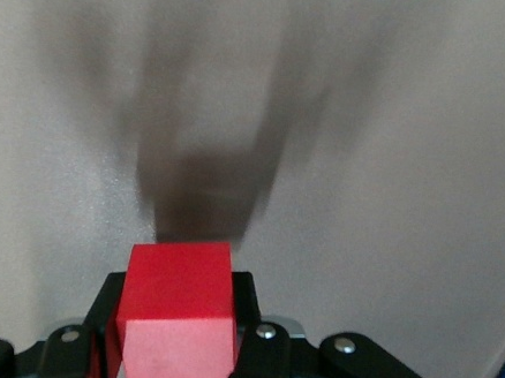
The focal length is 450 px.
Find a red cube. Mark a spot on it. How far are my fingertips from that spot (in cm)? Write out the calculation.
Where the fingertips would meet: pixel (179, 295), depth ≈ 16.4 cm
Red cube: pixel (176, 304), depth ≈ 13.5 cm
Ahead = object depth − fingertip depth = 13.5 − 16.4 = -2.9 cm
Right of the fingertips ≈ 0.1 cm
Down from the fingertips ≈ -0.8 cm
Distance = √(ahead² + right² + down²) = √((-2.9)² + 0.1² + (-0.8)²) = 3.0 cm
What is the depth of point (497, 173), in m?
0.182
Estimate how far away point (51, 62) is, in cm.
16.0
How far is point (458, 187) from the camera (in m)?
0.184
